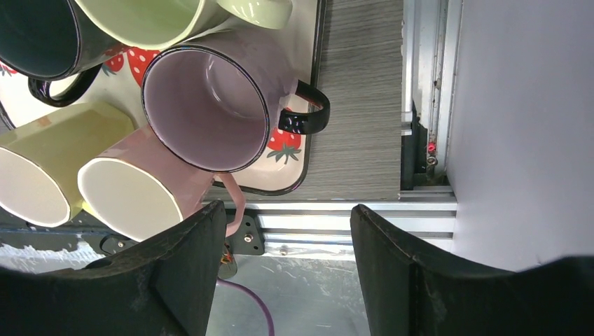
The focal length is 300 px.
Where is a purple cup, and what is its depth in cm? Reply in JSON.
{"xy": [221, 83], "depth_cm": 24.9}
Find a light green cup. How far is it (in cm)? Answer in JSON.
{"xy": [149, 24], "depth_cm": 18.1}
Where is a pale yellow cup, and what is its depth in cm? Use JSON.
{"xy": [46, 148], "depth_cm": 23.4}
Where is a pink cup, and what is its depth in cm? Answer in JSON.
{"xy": [143, 188], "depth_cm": 21.0}
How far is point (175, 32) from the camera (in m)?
0.18
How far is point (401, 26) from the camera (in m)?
0.22
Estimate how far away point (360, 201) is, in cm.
31.8
